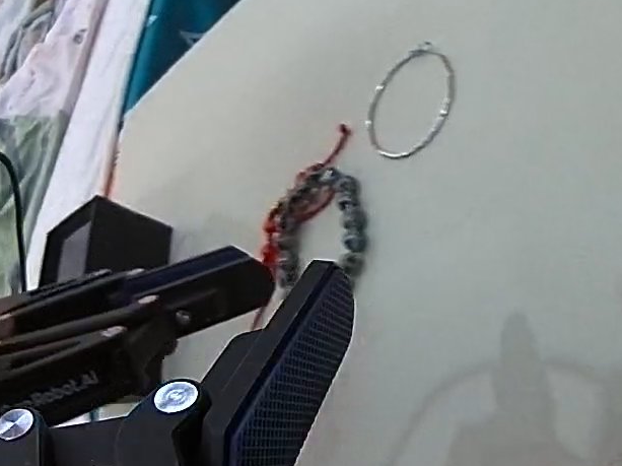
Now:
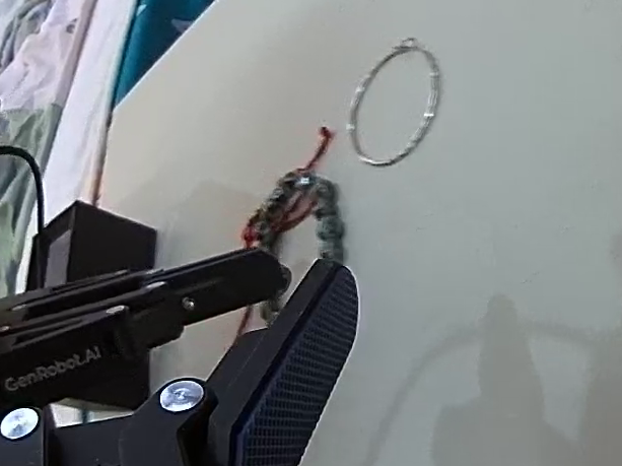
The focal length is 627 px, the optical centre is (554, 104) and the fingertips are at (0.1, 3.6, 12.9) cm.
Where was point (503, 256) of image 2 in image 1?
[515, 248]
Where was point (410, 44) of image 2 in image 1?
[426, 48]
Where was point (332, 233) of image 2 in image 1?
[355, 222]
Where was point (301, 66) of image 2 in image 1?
[316, 74]
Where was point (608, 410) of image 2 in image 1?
[614, 395]
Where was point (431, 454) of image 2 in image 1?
[448, 437]
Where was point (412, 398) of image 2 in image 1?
[428, 384]
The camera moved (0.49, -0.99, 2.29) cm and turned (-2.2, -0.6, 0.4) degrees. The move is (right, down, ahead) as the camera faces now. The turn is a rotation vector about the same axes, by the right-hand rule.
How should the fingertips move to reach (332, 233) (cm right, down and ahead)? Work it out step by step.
Same point in image 1: (355, 222)
Lens distortion: noticeable, but triangulation still works here
Without the rotation = (355, 222) rotated by (2.2, 0.6, -0.4) degrees = (364, 198)
Parallax in y = 198 - 233 = -35 px
Pixels from centre = 198 - 104 = 94 px
Depth = (focal length × move down - pixels from centre × move ahead) / parallax = (627 × (-0.99) - 94 × 2.29) / (-35) = (-620.73 - 215.26) / (-35) = -835.99 / (-35) = 23.9 cm
Right of the camera ≈ -9.0 cm
Down from the camera ≈ 5.2 cm
Offset = (right, down, depth) - fingertips = (-9.0, 5.2, 23.9) - (0.1, 3.6, 12.9) = (-9.1, 1.6, 11.0) cm
Would closing now pinch that exact spot? no
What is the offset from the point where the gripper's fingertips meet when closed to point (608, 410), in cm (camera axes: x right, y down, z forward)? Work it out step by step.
Same point in image 1: (614, 395)
Lens distortion: too large to triangulate
Estimated depth ≈ 15.0 cm
Right of the camera ≈ 1.4 cm
Down from the camera ≈ 8.0 cm
Offset = (right, down, depth) - fingertips = (1.4, 8.0, 15.0) - (0.1, 3.6, 12.9) = (1.3, 4.4, 2.1) cm
Would closing now pinch that exact spot? no
